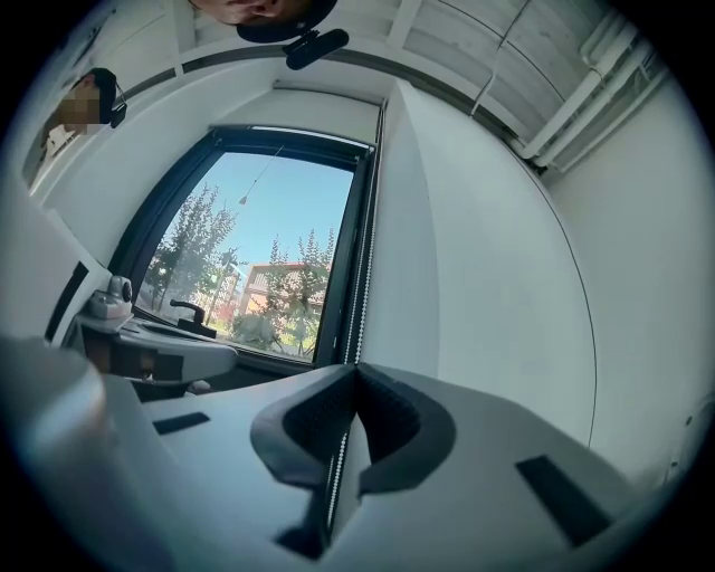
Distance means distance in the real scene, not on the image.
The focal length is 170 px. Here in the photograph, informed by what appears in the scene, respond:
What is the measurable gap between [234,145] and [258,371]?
835 millimetres

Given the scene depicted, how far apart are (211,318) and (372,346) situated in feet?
1.30

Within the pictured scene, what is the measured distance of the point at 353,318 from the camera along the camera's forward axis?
33.1 cm

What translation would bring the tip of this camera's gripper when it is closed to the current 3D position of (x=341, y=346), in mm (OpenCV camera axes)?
(-28, 77, 230)

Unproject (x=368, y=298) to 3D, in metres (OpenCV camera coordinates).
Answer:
(0.021, 0.031, 0.352)

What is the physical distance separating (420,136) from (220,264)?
55.4cm

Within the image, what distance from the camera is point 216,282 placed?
1.196 feet

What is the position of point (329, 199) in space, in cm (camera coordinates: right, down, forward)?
(-9.3, -27.2, 50.6)

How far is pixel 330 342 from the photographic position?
0.34 meters

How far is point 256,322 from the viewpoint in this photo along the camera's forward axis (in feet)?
1.20

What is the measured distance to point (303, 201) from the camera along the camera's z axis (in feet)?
1.59

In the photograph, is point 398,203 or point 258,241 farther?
point 258,241

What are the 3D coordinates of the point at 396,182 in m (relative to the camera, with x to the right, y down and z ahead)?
(0.083, -0.221, 0.332)

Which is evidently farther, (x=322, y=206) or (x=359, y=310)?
(x=322, y=206)

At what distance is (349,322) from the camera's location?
1.094 ft

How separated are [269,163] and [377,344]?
2.279 feet

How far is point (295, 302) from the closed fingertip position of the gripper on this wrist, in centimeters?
32.6

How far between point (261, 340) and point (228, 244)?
28.1 centimetres

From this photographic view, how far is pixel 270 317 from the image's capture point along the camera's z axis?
37.5 centimetres

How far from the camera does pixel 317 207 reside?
48.9 cm

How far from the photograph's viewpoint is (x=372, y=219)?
1.402 feet

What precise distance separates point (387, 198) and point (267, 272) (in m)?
0.35

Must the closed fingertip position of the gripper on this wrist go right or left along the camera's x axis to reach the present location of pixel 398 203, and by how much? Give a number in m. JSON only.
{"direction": "right", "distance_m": 0.082}

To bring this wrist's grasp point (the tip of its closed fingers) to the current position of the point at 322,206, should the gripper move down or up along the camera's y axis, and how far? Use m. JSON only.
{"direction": "up", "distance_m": 0.296}
